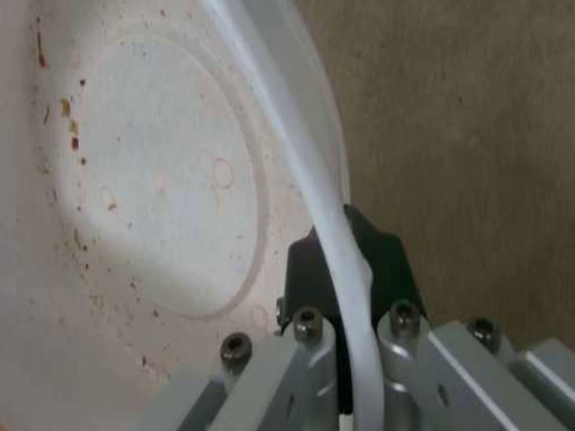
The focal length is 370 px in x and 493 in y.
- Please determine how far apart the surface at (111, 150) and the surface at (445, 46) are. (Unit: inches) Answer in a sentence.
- Measured in 3D, the distance from the surface at (111, 150) to the surface at (445, 46) is 25 inches.
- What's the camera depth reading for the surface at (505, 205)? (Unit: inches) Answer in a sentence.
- The depth of the surface at (505, 205) is 26 inches.
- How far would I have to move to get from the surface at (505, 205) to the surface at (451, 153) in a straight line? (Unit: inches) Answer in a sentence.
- The surface at (451, 153) lies at a distance from the surface at (505, 205) of about 5 inches.
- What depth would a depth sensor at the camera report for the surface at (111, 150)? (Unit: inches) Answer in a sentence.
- Seen from the camera, the surface at (111, 150) lies at a depth of 8 inches.
